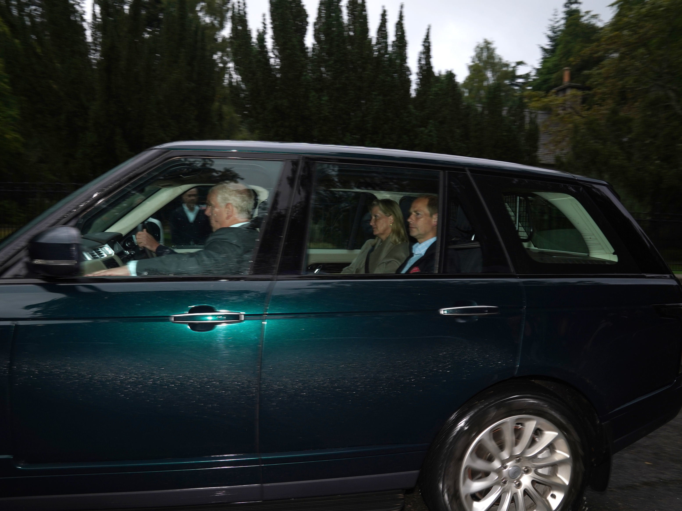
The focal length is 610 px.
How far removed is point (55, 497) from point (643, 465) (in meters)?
3.55

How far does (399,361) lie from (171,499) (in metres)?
1.07

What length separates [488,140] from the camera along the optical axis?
22.2 meters

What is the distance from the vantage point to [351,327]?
252 centimetres

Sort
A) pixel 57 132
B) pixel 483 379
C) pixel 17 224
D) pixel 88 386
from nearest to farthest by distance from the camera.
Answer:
pixel 88 386
pixel 483 379
pixel 17 224
pixel 57 132

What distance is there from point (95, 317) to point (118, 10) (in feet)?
62.2

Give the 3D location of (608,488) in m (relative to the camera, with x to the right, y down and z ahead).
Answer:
(1.57, 1.37, 3.63)

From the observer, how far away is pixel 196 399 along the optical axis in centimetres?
236

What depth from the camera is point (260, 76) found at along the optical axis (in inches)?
750

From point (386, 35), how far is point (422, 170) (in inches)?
716

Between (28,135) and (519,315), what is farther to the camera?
(28,135)

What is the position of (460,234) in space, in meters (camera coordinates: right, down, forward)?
(0.55, -0.10, 2.84)

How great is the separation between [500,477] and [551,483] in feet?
0.89

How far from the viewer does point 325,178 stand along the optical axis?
2693 mm

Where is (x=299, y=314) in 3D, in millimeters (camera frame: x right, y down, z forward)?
(-169, 239, 2473)

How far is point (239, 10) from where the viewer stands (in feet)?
65.9

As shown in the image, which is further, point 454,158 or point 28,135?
point 28,135

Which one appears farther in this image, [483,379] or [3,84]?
[3,84]

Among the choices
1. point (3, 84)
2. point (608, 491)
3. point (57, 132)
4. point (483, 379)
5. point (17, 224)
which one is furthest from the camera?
point (3, 84)

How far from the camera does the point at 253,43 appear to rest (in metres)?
19.6

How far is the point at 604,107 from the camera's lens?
24188 millimetres

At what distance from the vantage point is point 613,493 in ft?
11.7

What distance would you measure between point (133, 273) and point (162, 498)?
2.99 ft
